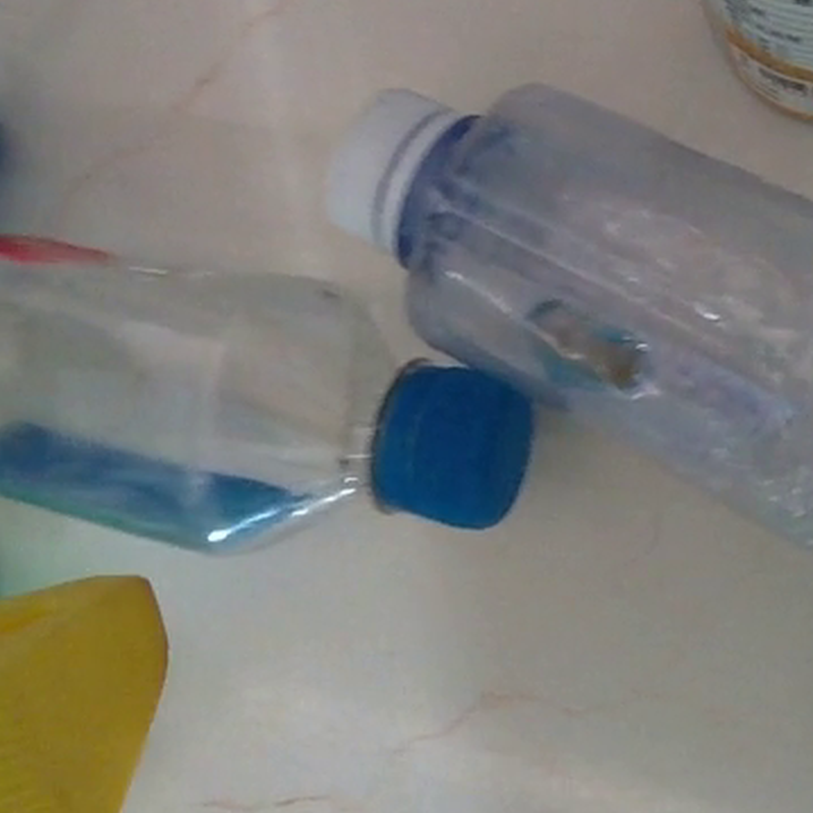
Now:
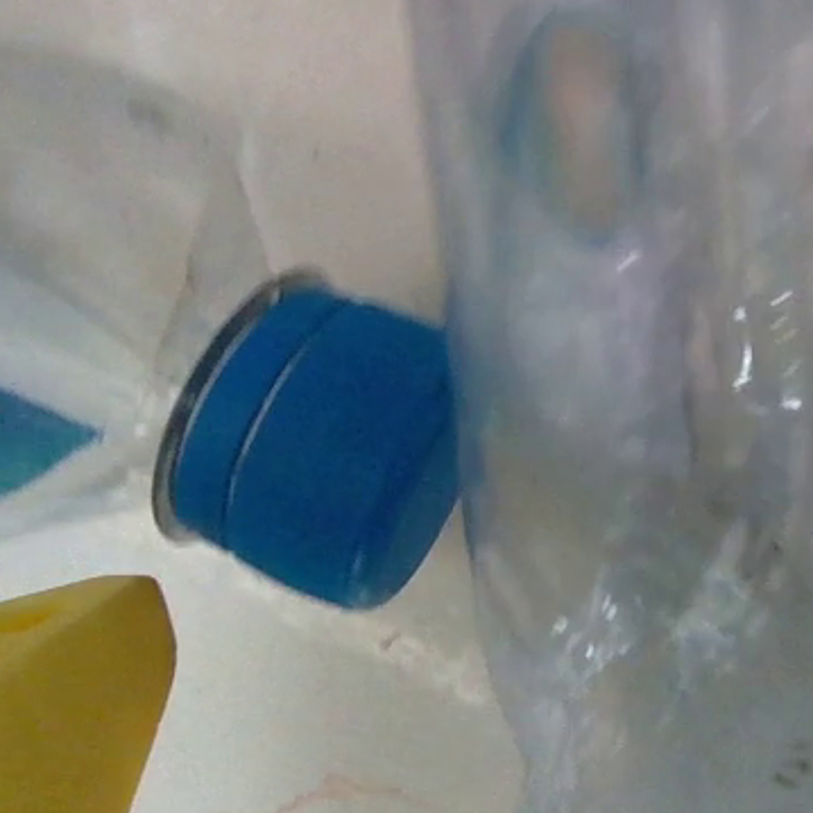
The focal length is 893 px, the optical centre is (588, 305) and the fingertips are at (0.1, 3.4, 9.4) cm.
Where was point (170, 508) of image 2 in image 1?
[381, 495]
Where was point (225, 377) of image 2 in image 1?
[393, 415]
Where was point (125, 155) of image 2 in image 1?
[310, 321]
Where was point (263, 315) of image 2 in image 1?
[405, 382]
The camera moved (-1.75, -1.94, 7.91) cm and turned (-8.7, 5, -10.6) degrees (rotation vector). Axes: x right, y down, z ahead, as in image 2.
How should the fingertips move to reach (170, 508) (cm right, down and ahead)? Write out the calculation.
Match in image 1: (381, 495)
Lens distortion: small
With the camera's turn undone = (381, 495) rotated by (8.7, -5, 10.6) degrees = (282, 312)
Shift in y = 312 - 508 = -196 px
Pixels from centre = 312 - 305 = 7 px
Depth = (focal length · move down - pixels from centre · move ahead) / shift = (893 · (-1.94) - 7 · 7.91) / (-196) = (-1732.42 - 55.37) / (-196) = -1787.79 / (-196) = 9.1 cm
Right of the camera = (x - centre x) · depth / focal length = (170 - 588) · 9.1 / 893 = -4.3 cm
Down from the camera = (y - centre y) · depth / focal length = (508 - 305) · 9.1 / 893 = 2.1 cm
From the fingertips = (right, down, depth) - fingertips = (-4.3, 2.1, 9.1) - (0.1, 3.4, 9.4) = (-4.4, -1.3, -0.3) cm
Between the fingers? maybe
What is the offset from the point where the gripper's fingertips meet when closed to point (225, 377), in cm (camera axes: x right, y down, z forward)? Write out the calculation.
Match in image 1: (393, 415)
Lens distortion: small
With the camera's turn undone = (393, 415) rotated by (8.7, -5, 10.6) degrees = (306, 235)
Shift in y = 235 - 377 = -142 px
Pixels from centre = 235 - 305 = -70 px
Depth = (focal length · move down - pixels from centre · move ahead) / shift = (893 · (-1.94) - (-70) · 7.91) / (-142) = (-1732.42 - (-553.7)) / (-142) = -1178.72 / (-142) = 8.3 cm
Right of the camera = (x - centre x) · depth / focal length = (225 - 588) · 8.3 / 893 = -3.4 cm
Down from the camera = (y - centre y) · depth / focal length = (377 - 305) · 8.3 / 893 = 0.7 cm
From the fingertips = (right, down, depth) - fingertips = (-3.4, 0.7, 8.3) - (0.1, 3.4, 9.4) = (-3.5, -2.7, -1.1) cm
Between the fingers? no
